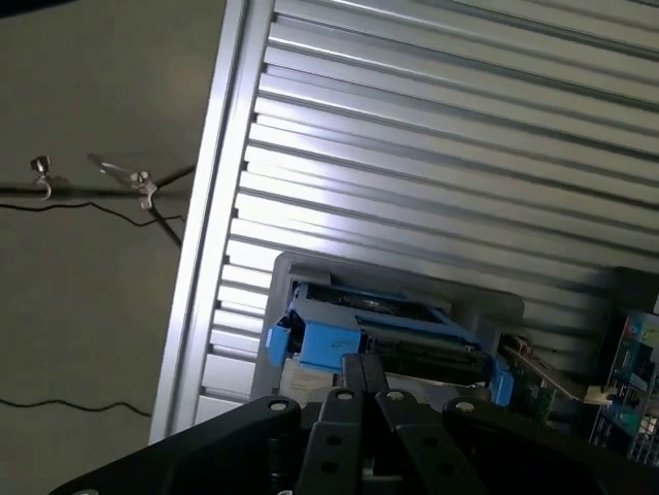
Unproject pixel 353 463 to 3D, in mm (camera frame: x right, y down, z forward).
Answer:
(5, 40, 76)

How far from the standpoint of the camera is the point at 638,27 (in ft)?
1.081

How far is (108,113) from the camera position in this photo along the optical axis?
1.170 meters

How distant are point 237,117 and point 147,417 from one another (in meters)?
1.205

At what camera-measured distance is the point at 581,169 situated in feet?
1.123

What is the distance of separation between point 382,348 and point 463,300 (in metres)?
0.180

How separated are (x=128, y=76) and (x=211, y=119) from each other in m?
1.036

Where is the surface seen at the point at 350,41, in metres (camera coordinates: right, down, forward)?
(0.017, -0.171, 0.329)

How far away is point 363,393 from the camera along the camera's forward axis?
116 mm

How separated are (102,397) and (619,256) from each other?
138.1cm

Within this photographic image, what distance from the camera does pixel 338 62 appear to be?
0.330 meters

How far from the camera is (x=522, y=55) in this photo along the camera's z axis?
0.331m

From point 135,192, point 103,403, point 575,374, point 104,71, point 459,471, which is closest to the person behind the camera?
point 459,471

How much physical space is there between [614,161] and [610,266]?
91mm

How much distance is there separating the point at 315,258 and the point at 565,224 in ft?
0.715

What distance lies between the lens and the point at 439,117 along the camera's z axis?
0.336 m

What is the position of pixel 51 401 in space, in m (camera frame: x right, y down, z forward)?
(-0.865, 0.467, 1.249)

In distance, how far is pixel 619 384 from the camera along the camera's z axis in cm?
33.0

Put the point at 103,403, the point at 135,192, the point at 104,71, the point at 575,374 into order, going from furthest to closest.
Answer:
the point at 103,403, the point at 104,71, the point at 135,192, the point at 575,374

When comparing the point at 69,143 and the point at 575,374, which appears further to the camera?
the point at 69,143

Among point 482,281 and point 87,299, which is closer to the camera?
point 482,281

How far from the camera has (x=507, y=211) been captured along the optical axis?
34.6cm

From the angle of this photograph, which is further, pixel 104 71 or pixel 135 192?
pixel 104 71
